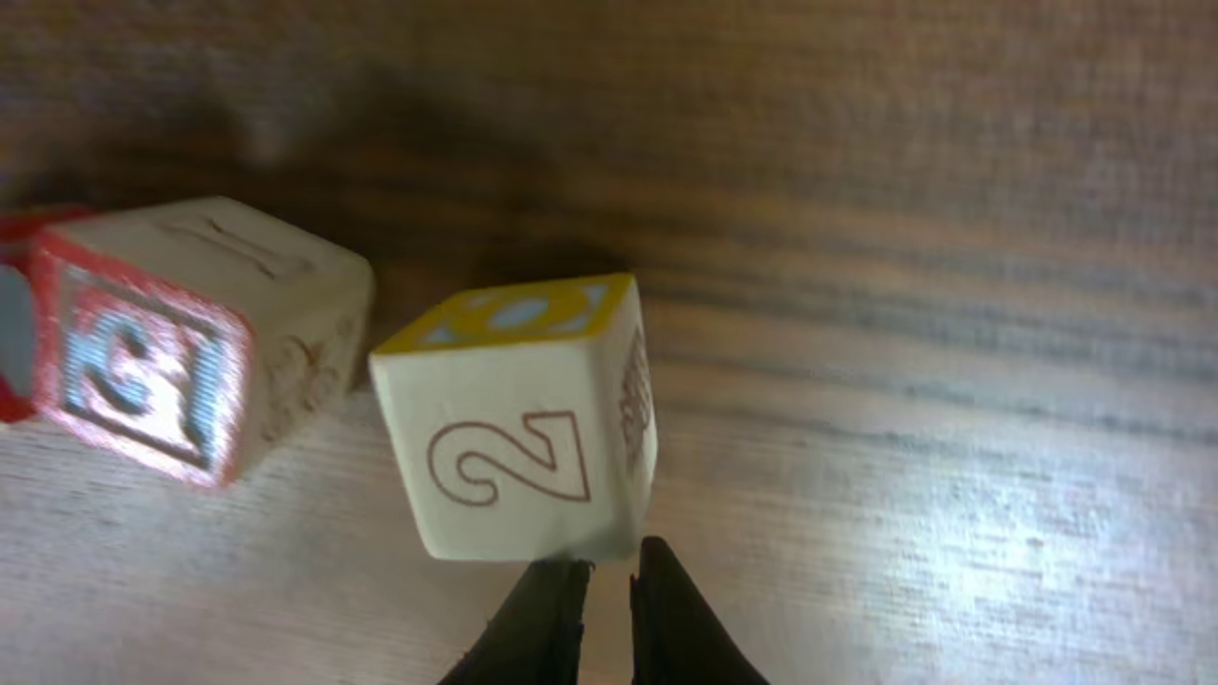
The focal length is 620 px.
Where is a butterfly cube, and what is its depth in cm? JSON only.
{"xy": [204, 303], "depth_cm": 7.7}
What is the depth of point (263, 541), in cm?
13.1
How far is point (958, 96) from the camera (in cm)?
8.3
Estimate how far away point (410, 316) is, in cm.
10.7
